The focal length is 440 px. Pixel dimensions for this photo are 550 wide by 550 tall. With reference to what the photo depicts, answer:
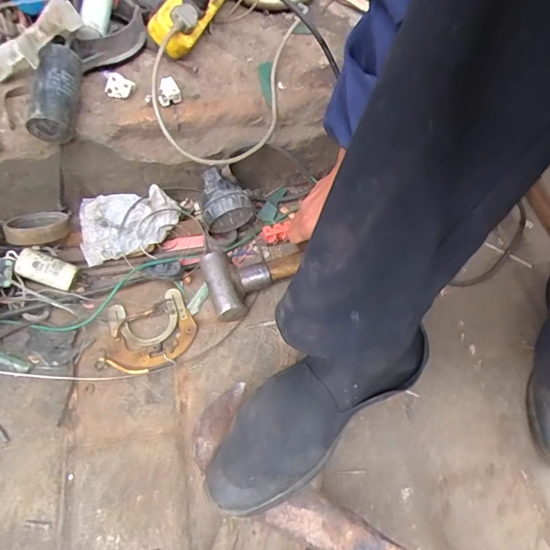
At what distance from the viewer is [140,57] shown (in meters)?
0.615

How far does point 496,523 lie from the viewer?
1.589 ft

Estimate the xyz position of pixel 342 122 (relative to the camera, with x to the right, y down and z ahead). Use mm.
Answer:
(68, -154, 449)

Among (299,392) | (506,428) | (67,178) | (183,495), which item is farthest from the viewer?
(67,178)

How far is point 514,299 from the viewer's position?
25.31 inches

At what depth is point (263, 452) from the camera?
0.390 m

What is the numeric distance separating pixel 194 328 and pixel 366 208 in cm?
38.8

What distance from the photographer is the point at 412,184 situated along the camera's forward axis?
0.231m

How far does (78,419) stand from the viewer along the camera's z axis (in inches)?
20.30

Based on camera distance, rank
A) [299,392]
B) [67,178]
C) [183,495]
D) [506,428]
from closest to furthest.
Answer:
[299,392] → [183,495] → [506,428] → [67,178]

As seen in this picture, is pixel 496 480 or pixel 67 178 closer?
pixel 496 480

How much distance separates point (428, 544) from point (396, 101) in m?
0.459

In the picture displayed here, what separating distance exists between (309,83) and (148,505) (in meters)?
0.566

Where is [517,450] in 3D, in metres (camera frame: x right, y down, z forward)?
(0.288, 0.209, 0.529)

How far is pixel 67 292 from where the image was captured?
1.887 ft

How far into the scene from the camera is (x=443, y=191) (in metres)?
0.244

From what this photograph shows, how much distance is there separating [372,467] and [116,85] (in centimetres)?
56.9

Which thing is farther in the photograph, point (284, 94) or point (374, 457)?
point (284, 94)

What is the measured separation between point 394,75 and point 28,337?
0.540 m

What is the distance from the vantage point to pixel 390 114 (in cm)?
20.8

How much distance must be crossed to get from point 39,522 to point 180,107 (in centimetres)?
50.9

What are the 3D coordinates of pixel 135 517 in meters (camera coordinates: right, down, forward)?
(-0.145, 0.253, 0.463)

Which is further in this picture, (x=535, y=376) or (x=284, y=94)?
(x=284, y=94)
